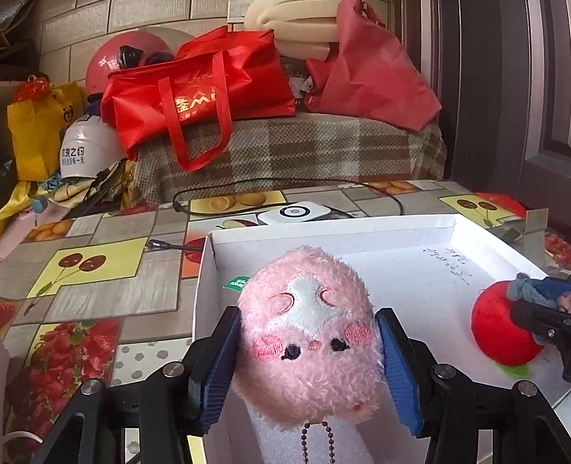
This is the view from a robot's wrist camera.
<question>How much distance separates the camera from the red plush ball near (501, 331)? (in inches) Number only.</question>
<answer>6.1</answer>
<question>Distance of the point at (441, 23) from camera < 47 inches? True or false?</question>
<answer>True</answer>
<question>how far past the point at (171, 418) is the white foam block near (312, 452), depth-wise
(in inches) Number only.</question>
<answer>2.7</answer>
